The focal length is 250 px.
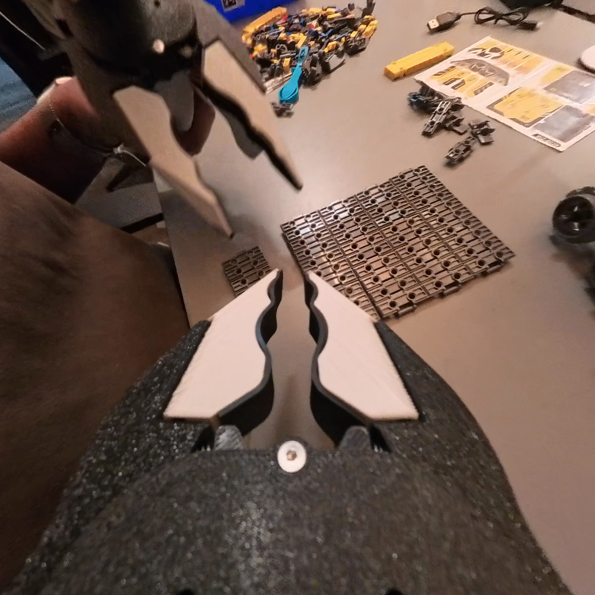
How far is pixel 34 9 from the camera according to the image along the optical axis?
29.14 inches

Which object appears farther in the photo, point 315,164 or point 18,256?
point 315,164

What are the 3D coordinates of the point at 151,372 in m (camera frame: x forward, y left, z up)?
(0.075, 0.044, -0.023)

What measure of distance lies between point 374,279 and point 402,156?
0.507 ft

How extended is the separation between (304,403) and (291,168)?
16.9cm

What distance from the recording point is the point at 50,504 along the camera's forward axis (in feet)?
0.386

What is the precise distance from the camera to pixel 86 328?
0.174 m

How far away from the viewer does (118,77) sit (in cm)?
14.9

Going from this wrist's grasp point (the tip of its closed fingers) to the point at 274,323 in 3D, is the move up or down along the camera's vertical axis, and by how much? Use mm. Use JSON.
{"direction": "down", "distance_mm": 26}

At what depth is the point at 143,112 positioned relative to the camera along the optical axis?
0.500 feet

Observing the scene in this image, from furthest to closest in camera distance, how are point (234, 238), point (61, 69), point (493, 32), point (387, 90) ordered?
1. point (61, 69)
2. point (493, 32)
3. point (387, 90)
4. point (234, 238)

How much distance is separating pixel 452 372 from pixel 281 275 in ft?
0.439

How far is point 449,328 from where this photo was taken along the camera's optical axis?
18.2cm

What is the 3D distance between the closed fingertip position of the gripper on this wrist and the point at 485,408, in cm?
14.6

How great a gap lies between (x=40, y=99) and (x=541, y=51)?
54.7 cm

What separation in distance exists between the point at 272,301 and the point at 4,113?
3575mm

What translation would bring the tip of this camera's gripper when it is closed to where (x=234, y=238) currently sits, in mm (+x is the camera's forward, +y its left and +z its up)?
(92, 62, 44)

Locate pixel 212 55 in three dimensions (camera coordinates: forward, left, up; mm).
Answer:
(163, 55, 158)

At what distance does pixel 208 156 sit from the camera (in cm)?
30.4

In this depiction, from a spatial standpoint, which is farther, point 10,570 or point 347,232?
point 347,232

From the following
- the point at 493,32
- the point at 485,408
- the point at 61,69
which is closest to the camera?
the point at 485,408

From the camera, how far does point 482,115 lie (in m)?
0.273

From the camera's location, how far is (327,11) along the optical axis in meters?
0.412

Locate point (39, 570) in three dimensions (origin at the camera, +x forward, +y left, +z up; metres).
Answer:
(0.041, 0.042, -0.045)

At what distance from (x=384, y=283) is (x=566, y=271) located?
134 millimetres

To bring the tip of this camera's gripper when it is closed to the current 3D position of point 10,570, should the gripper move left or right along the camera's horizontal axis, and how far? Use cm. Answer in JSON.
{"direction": "left", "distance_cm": 11.7}
